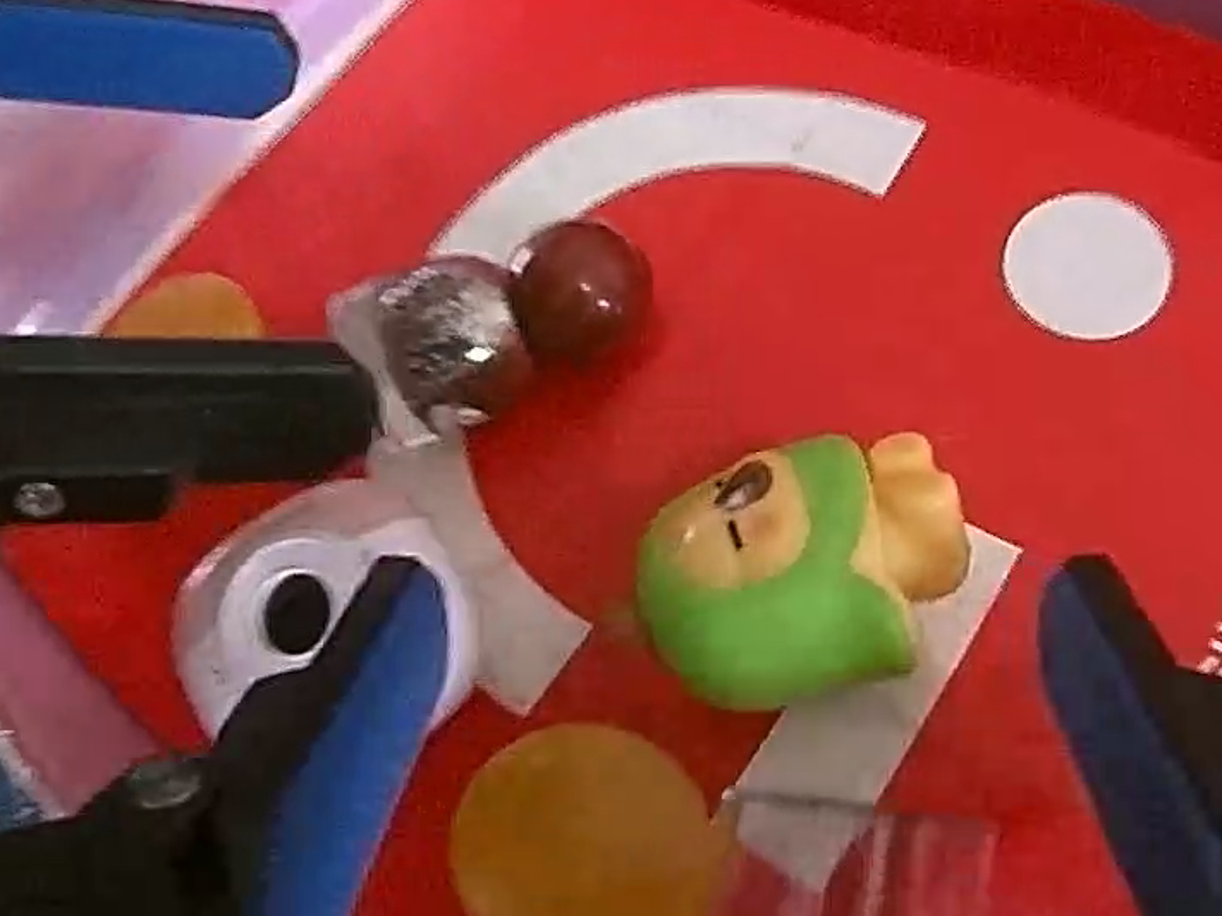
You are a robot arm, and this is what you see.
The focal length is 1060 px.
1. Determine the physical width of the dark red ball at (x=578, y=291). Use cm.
Something like 2.5 cm.
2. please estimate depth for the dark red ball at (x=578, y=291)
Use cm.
Roughly 18.1 cm from the viewpoint.
